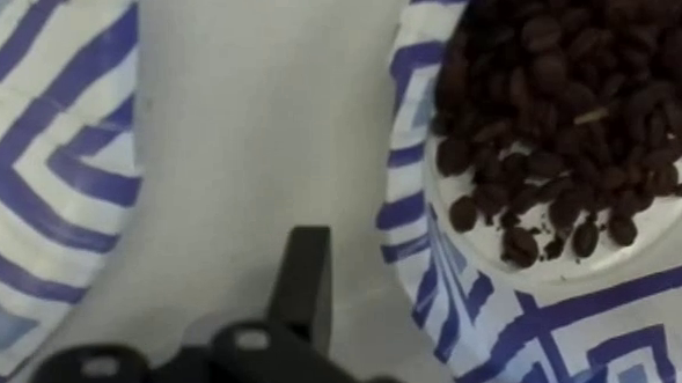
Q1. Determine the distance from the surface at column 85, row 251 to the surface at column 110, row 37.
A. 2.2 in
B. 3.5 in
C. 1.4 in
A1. C

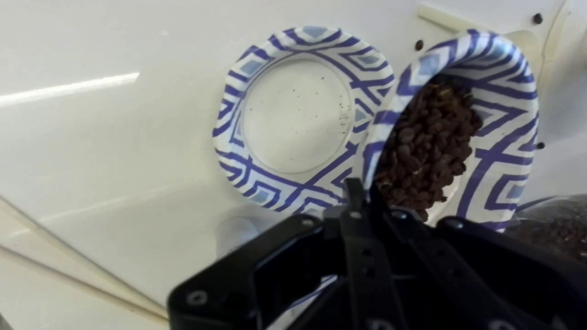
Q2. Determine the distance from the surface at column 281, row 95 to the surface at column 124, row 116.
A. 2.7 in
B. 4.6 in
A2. B

